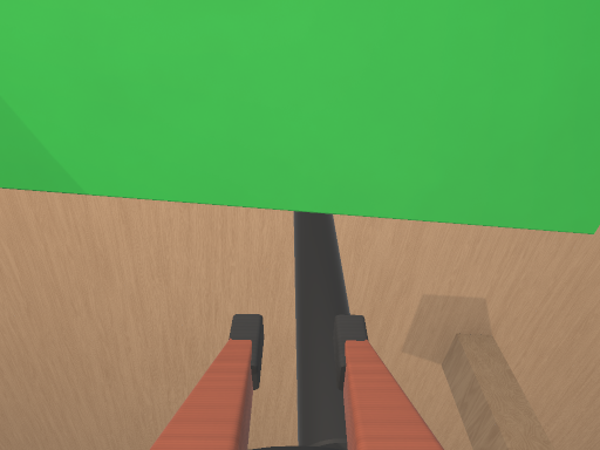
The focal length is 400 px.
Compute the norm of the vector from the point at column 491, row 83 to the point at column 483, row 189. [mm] 76 millimeters.
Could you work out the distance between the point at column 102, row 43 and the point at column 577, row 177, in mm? 327 millimeters.
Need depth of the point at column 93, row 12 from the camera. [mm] 222 millimeters.
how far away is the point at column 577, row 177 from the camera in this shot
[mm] 287 millimeters.
